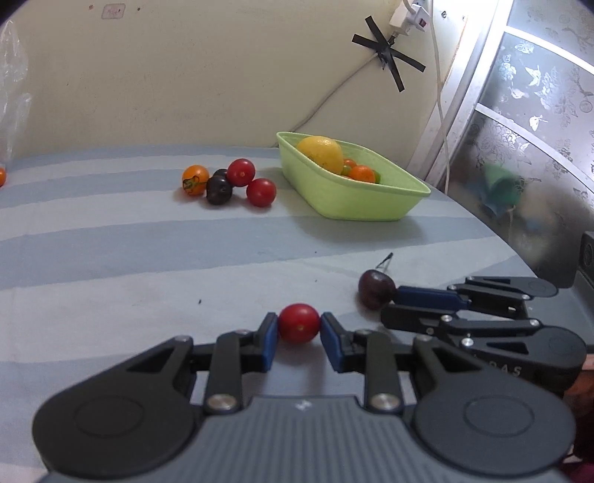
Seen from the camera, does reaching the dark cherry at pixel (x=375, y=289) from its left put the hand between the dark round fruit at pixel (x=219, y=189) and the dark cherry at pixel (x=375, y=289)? Yes
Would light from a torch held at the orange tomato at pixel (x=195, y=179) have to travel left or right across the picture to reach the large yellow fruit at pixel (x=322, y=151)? Right
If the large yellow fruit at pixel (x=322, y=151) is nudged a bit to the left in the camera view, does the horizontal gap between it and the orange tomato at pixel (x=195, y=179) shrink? Yes
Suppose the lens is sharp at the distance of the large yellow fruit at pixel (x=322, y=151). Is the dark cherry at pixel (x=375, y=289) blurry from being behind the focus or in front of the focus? In front of the focus
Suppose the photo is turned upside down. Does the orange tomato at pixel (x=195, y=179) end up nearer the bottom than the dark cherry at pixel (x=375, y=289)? Yes
